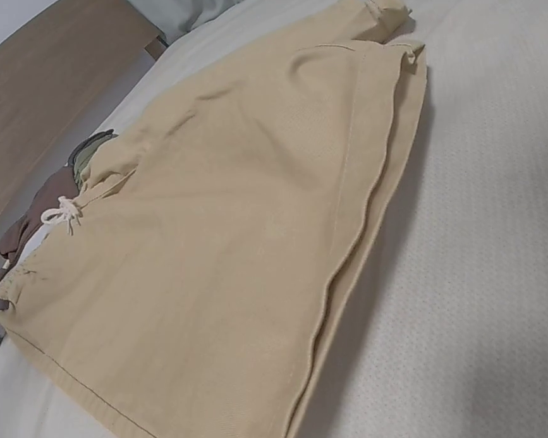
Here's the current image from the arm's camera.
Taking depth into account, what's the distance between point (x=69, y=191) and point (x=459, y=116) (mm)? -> 585
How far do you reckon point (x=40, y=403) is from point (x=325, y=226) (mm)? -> 272
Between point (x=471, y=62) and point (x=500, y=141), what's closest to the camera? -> point (x=500, y=141)
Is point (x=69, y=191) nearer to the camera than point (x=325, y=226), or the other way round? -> point (x=325, y=226)
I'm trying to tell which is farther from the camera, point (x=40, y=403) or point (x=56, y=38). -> point (x=56, y=38)
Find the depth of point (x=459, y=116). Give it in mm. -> 143
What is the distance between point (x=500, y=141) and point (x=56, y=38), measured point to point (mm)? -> 1435
